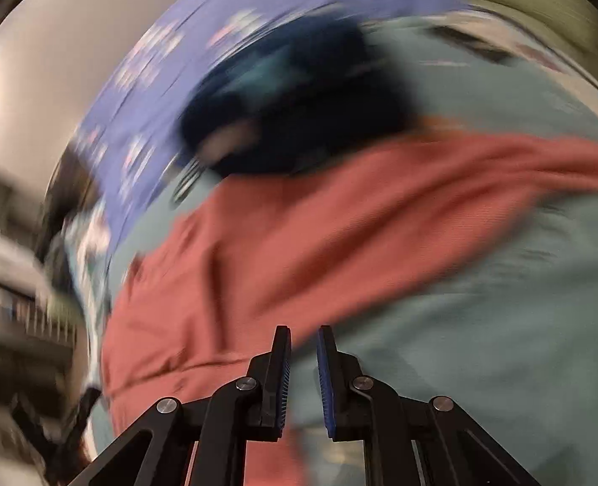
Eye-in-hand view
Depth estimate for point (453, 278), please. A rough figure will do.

Around 12 centimetres.

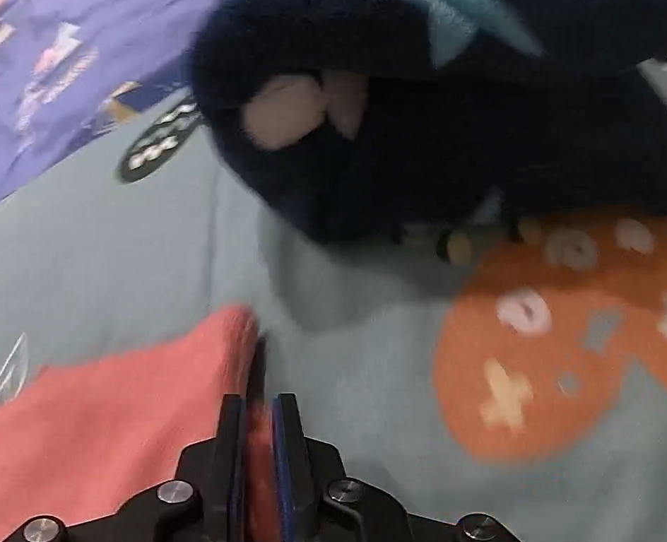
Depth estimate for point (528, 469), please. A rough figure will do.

Around 11 centimetres.

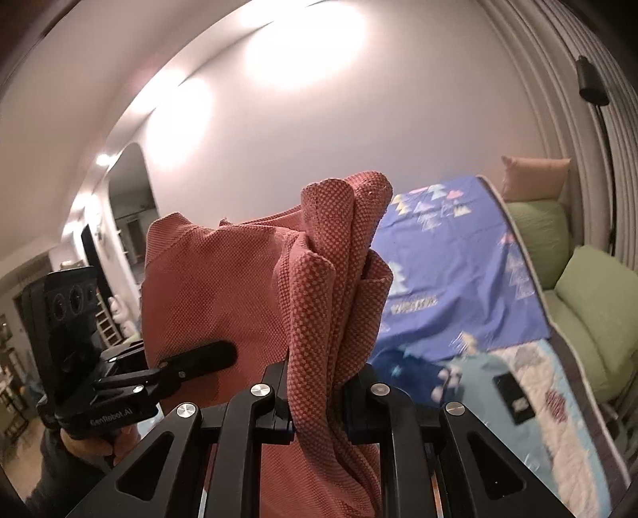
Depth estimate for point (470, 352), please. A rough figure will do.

Around 58 centimetres.

